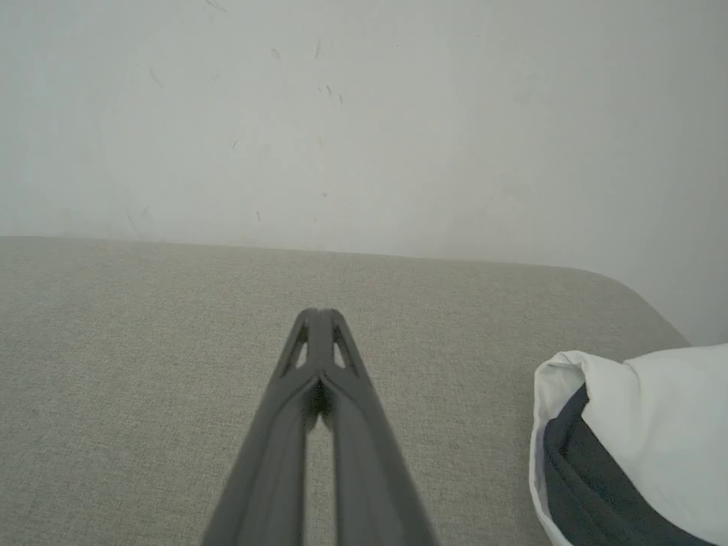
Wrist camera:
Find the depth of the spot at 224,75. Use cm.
Maybe 54.0 centimetres.

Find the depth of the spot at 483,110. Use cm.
Maybe 56.0 centimetres.

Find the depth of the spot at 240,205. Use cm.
Maybe 66.0 centimetres.

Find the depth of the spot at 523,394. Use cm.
Maybe 32.0 centimetres.

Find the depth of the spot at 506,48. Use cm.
Maybe 51.4 centimetres.

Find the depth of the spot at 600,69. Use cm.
Maybe 52.6 centimetres.

